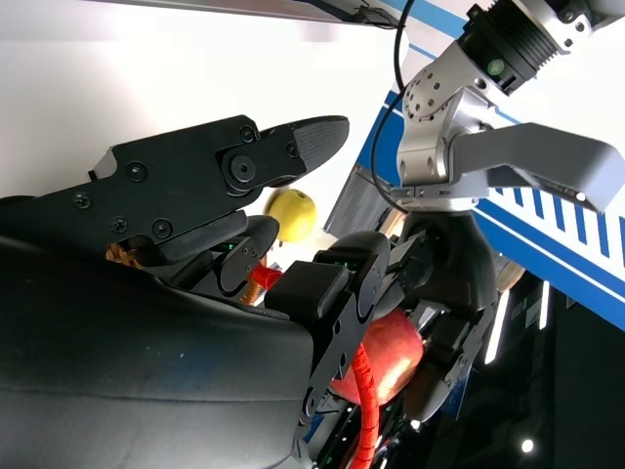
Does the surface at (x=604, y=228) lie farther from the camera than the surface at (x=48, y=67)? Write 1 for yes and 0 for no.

1

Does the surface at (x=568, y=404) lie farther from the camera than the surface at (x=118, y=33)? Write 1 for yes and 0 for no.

1

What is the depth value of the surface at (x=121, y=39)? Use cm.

19.9 centimeters

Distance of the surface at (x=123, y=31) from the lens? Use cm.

19.8 centimeters

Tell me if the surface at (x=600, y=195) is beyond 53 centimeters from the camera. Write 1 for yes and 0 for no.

0

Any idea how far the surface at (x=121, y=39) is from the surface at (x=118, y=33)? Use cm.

0.3 centimeters

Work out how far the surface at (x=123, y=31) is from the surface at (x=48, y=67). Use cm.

4.3 centimeters

